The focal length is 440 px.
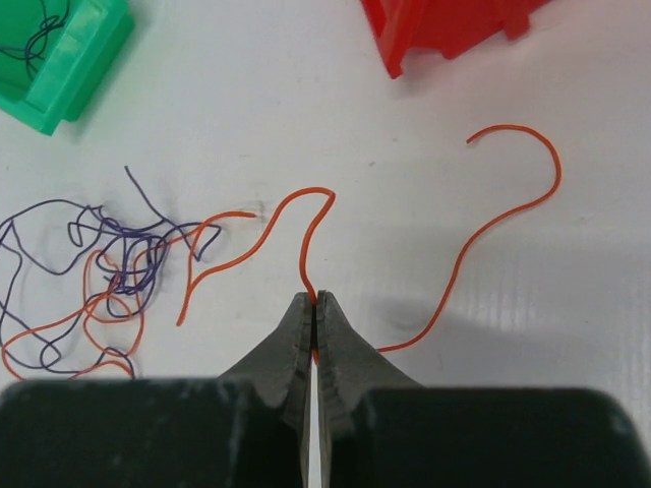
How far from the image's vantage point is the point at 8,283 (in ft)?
1.230

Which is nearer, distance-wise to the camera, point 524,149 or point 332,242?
point 524,149

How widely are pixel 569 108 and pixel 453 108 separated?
0.163 ft

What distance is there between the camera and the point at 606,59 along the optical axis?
0.182 meters

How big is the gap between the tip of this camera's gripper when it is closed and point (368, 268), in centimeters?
7.3

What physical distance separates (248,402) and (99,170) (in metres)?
0.359

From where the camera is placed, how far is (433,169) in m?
0.210

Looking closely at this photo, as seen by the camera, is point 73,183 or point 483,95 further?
point 73,183

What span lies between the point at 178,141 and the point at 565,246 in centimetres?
24.7

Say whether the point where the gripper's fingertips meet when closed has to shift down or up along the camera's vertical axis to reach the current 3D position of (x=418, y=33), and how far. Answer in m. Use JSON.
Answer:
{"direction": "up", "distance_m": 0.108}

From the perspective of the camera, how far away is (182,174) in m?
0.293

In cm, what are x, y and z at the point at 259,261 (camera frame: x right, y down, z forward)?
(-3.9, 1.0, 25.0)

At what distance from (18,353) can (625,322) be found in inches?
16.36

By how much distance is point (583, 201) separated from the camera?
0.581ft

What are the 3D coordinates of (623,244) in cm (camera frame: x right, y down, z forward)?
(11.4, 0.0, 16.8)

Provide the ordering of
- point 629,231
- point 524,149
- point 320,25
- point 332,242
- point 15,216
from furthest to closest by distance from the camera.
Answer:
point 15,216
point 320,25
point 332,242
point 524,149
point 629,231

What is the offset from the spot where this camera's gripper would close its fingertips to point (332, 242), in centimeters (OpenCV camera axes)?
(0.8, -1.9, 8.0)

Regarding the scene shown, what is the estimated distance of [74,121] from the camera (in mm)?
368

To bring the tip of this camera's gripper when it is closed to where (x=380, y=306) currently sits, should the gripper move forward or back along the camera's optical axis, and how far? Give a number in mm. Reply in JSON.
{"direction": "forward", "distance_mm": 61}

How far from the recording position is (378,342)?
208 millimetres

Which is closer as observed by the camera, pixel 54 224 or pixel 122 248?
pixel 122 248

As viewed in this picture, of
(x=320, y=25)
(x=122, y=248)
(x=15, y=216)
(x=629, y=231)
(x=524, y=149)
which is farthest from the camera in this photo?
(x=15, y=216)

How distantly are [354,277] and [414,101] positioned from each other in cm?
9.4

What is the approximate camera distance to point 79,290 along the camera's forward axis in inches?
12.76

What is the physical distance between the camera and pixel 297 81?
260mm

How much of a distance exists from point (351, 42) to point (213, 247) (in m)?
0.146

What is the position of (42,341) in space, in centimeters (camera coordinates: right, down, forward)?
(-22.5, 7.7, 33.6)
